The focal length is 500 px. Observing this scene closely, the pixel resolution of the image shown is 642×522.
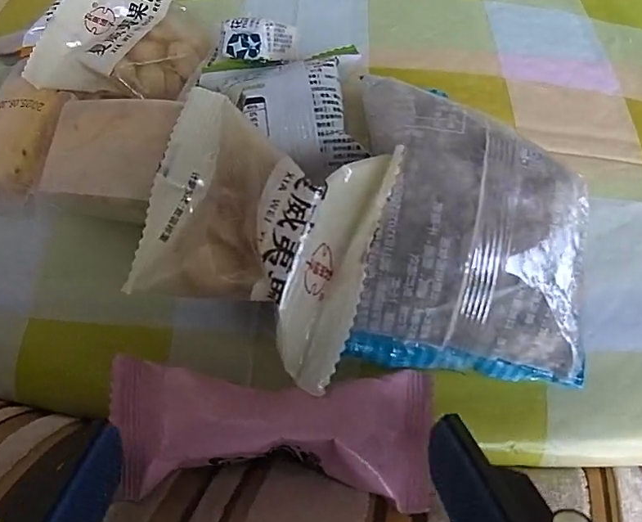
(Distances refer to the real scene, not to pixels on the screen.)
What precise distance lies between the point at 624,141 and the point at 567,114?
0.03 m

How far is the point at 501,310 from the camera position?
121 millimetres

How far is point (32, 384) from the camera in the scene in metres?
0.14

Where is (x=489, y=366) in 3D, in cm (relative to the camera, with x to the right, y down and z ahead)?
(4.8, 2.9, 13.4)

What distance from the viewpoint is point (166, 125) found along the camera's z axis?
149 mm

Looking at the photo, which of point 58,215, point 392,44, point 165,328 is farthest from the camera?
point 392,44

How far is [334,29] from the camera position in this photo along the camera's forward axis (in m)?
0.20

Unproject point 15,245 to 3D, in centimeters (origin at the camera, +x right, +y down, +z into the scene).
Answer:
(-11.6, -0.8, 16.7)

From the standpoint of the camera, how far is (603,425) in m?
0.13

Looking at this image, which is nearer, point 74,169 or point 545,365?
point 545,365

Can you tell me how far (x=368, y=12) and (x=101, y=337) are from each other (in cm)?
17.6

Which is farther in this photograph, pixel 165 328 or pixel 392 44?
pixel 392 44

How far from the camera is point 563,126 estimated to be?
177mm

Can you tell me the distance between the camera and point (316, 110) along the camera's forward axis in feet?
0.49

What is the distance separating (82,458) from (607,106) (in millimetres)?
219

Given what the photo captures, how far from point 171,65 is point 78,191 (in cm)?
6.4

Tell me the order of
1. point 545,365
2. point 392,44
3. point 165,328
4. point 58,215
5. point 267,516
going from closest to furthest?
point 267,516 < point 545,365 < point 165,328 < point 58,215 < point 392,44

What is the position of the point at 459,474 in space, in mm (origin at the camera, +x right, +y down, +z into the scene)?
(29, 42, 93)

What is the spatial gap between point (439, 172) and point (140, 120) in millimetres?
97

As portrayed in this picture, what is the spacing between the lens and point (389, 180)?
12.0cm

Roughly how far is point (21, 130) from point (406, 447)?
0.18 m

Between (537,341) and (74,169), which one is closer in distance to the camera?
(537,341)

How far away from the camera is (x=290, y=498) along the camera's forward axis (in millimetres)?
113
